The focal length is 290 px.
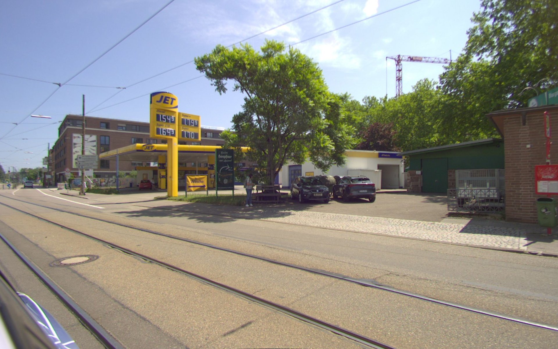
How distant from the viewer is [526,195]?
8.79 m

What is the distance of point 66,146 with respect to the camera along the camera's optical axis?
70.6 metres

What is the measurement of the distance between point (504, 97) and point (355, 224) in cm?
1504

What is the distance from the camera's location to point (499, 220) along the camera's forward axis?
9301 mm

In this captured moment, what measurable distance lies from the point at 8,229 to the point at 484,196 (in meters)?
16.4

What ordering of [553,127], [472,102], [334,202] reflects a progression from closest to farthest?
[553,127]
[334,202]
[472,102]

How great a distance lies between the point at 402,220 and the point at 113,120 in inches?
3266

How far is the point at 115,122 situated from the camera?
7684 centimetres

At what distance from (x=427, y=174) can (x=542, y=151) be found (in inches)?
613

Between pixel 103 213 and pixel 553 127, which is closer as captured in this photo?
pixel 553 127

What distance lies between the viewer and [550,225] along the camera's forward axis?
8.36 m

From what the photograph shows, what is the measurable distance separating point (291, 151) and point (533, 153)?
1443 cm

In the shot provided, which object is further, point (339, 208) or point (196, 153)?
point (196, 153)

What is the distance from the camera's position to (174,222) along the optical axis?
1065cm

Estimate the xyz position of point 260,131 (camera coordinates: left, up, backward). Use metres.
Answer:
(0.87, 2.52, -17.99)

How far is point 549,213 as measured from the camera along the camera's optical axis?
7.15 meters

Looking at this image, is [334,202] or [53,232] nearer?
[53,232]

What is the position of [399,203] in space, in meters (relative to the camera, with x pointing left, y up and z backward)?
(-6.85, -1.57, -15.95)

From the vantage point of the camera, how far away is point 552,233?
7.40 m

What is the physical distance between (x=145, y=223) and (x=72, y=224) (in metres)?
2.62

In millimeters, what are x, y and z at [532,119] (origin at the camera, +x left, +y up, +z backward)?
(-7771, 1592, -8731)

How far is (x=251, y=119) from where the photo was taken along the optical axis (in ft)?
63.1

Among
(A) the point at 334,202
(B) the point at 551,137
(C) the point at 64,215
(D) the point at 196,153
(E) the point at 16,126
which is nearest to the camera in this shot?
(B) the point at 551,137
